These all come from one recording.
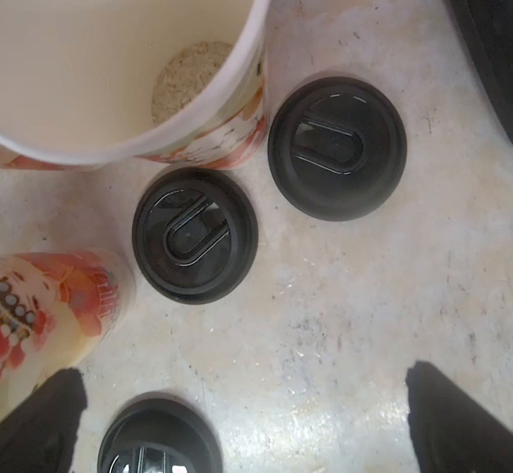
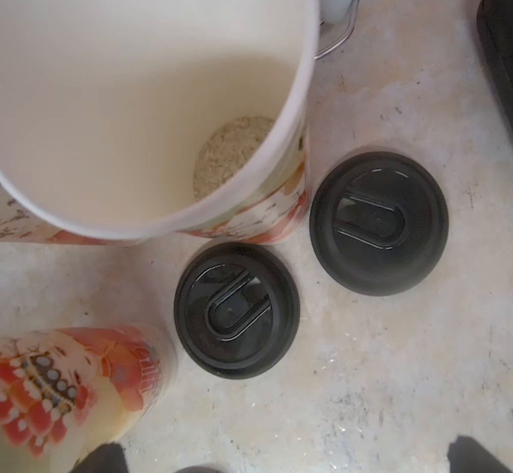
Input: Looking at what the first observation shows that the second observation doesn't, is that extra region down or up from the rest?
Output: Down
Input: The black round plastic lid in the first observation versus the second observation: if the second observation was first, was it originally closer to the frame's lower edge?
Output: Yes
